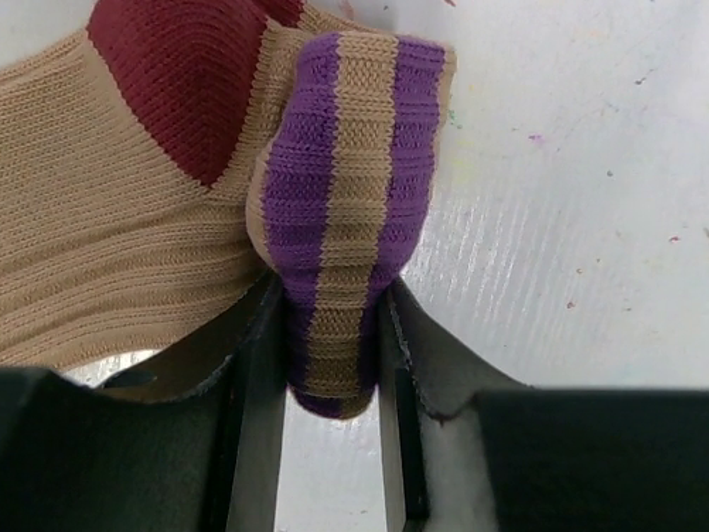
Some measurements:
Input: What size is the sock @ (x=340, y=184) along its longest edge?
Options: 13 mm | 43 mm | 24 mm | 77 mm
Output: 77 mm
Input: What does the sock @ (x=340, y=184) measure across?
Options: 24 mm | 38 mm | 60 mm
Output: 38 mm
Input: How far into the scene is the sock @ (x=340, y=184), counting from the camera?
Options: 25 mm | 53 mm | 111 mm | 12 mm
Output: 111 mm
